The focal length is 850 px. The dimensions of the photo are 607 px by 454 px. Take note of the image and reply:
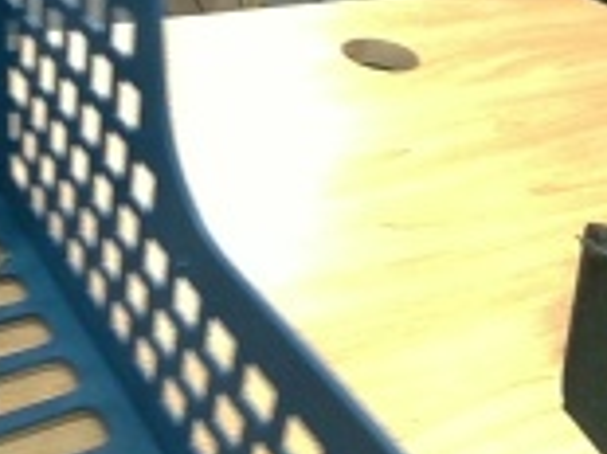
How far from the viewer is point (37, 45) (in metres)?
0.268

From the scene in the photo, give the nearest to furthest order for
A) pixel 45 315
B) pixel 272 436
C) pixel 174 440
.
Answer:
pixel 272 436
pixel 174 440
pixel 45 315

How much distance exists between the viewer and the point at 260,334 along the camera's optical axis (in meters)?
0.185

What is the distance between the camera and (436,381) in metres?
0.305

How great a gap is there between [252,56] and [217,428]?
32.8 cm

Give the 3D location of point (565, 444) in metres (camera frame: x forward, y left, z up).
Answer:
(0.292, -0.085, -0.072)

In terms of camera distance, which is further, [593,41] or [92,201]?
[593,41]

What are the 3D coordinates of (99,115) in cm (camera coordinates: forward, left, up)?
(23.7, 5.8, 3.2)

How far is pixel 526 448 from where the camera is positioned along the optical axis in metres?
0.288

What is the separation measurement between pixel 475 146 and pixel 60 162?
9.94 inches

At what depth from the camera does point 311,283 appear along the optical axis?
337 mm

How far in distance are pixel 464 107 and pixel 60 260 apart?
281 mm

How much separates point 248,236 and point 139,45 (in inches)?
6.31

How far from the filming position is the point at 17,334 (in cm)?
27.8

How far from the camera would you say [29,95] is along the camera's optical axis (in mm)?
284

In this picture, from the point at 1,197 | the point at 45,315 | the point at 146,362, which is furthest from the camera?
the point at 1,197

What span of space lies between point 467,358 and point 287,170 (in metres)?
0.132

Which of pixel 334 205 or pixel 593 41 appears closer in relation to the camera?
pixel 334 205

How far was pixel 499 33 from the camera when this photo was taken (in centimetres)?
60.5

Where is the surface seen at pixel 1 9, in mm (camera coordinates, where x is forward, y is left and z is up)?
(289, 107, 77)

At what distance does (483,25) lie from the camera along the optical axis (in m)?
0.616

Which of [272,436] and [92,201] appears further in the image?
[92,201]
